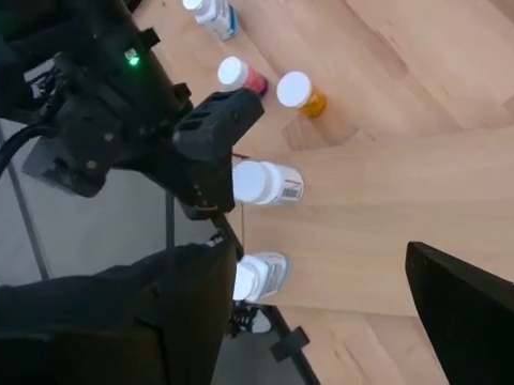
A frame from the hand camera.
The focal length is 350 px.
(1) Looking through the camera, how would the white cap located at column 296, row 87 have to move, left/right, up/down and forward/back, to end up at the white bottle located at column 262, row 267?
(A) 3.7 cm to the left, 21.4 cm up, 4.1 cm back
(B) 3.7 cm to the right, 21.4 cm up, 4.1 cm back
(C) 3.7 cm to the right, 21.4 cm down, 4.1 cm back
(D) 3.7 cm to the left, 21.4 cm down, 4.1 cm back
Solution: (D) 3.7 cm to the left, 21.4 cm down, 4.1 cm back
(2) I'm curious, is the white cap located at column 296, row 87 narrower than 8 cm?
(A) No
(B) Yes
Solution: (B) Yes
